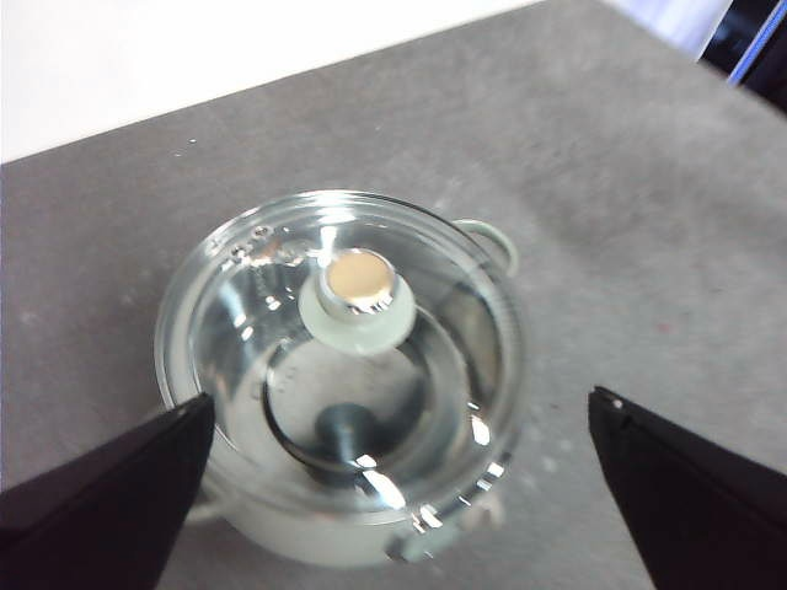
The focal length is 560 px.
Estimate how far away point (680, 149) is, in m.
0.74
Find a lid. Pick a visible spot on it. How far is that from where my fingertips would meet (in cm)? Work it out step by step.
Where the fingertips would meet: pixel (402, 408), depth ≈ 13.3 cm
Lid: pixel (348, 328), depth ≈ 32.5 cm
Forward = object depth − fingertip depth = 32.5 − 13.3 = 19.2 cm
Right of the fingertips ≈ -3.1 cm
Down from the fingertips ≈ -0.8 cm
Straight-line distance = √(forward² + right² + down²) = √(19.2² + (-3.1)² + (-0.8)²) = 19.5 cm
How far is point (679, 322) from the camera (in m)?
0.57
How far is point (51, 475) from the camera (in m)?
0.09
